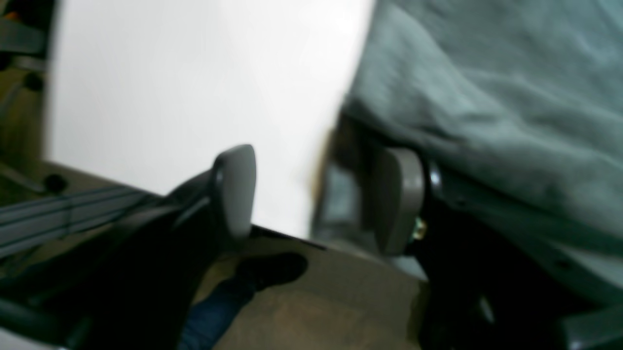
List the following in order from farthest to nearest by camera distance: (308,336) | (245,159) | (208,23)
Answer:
(308,336), (208,23), (245,159)

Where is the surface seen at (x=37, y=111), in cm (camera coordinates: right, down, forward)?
(-117.7, -28.2, 109.1)

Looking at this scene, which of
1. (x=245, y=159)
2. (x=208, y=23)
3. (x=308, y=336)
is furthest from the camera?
(x=308, y=336)

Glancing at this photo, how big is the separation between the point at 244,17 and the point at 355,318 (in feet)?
3.210

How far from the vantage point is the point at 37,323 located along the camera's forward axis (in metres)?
0.041

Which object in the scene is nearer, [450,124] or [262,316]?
[450,124]

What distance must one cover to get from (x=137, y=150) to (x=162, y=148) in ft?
0.055

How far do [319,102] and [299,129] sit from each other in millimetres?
17

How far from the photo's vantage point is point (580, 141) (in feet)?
0.378

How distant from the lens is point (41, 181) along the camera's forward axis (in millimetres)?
1116

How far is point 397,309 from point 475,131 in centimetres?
91.7

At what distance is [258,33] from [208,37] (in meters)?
0.028

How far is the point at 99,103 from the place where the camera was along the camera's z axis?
6.12 inches

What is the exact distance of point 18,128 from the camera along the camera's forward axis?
3.649 ft

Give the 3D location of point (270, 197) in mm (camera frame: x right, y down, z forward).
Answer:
(-25, 11, 142)

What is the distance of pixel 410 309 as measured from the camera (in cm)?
87.4

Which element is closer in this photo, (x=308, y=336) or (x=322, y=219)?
(x=322, y=219)

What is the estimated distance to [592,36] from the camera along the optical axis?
0.362ft

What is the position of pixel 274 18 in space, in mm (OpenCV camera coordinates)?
(-21, -80, 132)

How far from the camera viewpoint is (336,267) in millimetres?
913

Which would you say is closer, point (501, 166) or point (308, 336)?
point (501, 166)

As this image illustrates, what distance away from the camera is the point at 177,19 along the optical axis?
0.464ft

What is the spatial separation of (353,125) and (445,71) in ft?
0.157
